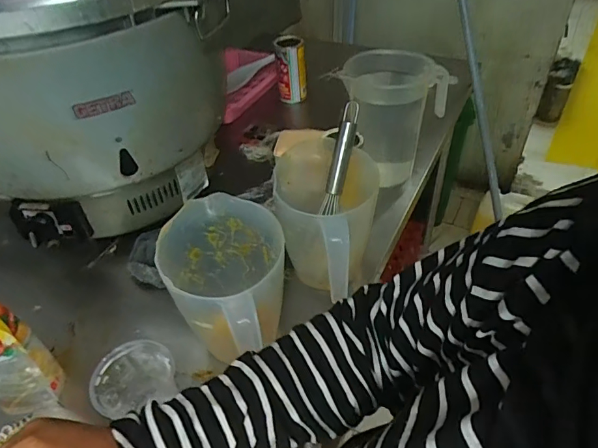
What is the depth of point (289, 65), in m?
1.017
